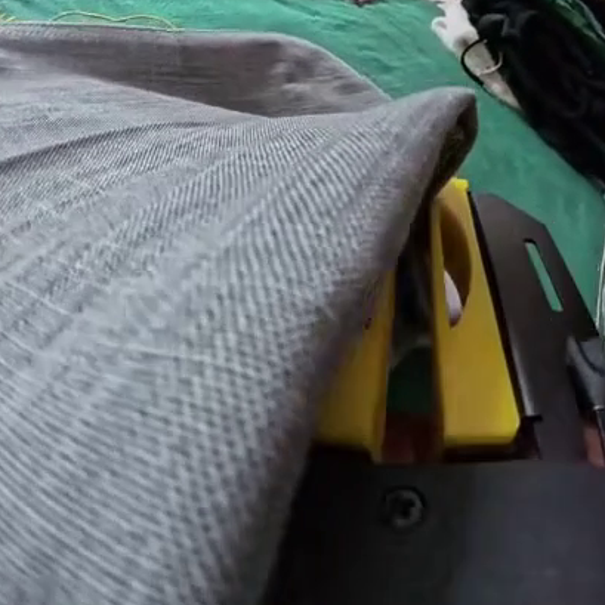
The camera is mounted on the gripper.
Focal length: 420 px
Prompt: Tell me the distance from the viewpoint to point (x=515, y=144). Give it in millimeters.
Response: Its depth is about 530 mm.

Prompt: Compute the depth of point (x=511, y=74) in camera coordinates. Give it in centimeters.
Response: Its depth is about 59.1 cm.

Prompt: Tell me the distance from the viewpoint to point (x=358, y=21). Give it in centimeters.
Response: Around 56.2 cm.

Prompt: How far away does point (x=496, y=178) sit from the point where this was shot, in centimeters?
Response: Roughly 44.9 cm.

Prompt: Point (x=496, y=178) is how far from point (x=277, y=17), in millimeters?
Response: Straight line: 355 mm.

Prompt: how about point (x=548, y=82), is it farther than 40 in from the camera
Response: No

